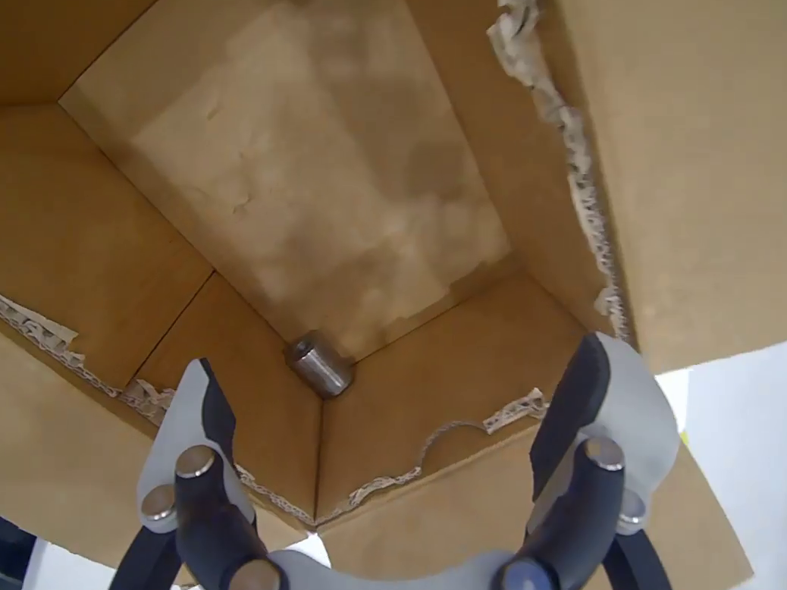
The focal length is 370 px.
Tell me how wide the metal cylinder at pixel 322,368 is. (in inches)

1.5 inches

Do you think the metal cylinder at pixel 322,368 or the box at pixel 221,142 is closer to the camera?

the box

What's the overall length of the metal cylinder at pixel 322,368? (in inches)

2.4 inches

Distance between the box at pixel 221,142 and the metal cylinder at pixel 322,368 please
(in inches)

7.5 inches

